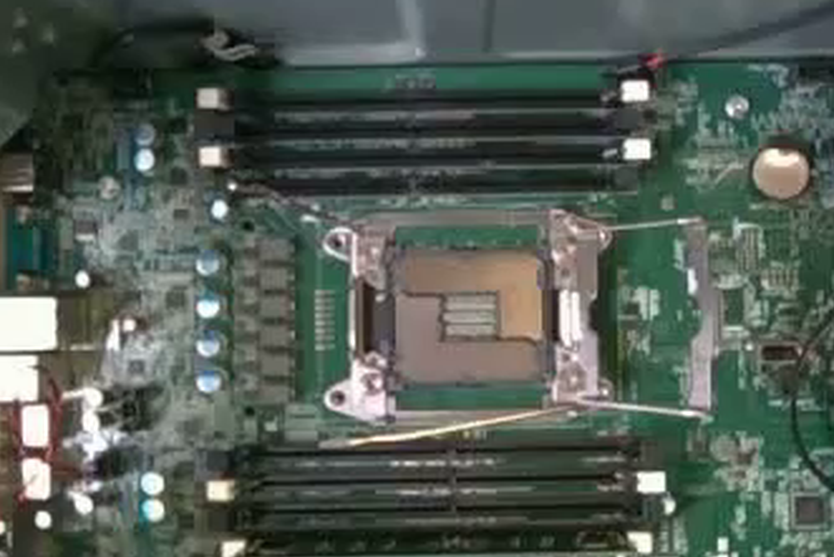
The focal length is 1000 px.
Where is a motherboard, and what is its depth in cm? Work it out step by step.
Location: (429, 349)
Edge pixels: (13, 442), (783, 408)
Span in the image = √((783 − 13)² + (442 − 408)²) = 771 px
Actual span ≈ 27.0 cm
Distance from the camera = focal length × actual span / span in the image = 1000 × 27.0 / 771 = 35.0 cm
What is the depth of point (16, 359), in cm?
32.9
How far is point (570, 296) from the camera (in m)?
0.351
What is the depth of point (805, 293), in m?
0.356
